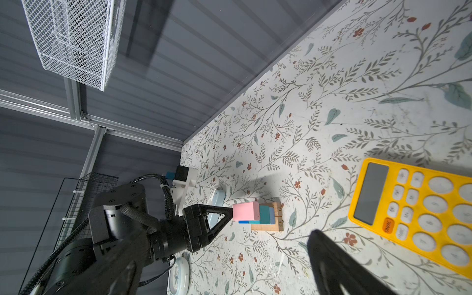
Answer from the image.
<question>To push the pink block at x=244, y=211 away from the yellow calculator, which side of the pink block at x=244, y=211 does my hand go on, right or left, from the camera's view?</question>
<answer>right</answer>
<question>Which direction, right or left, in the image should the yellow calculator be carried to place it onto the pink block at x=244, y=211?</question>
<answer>left</answer>
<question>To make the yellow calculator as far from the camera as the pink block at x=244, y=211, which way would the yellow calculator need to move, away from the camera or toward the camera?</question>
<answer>away from the camera</answer>
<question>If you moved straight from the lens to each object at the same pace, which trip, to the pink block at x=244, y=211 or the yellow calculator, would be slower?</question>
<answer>the pink block</answer>
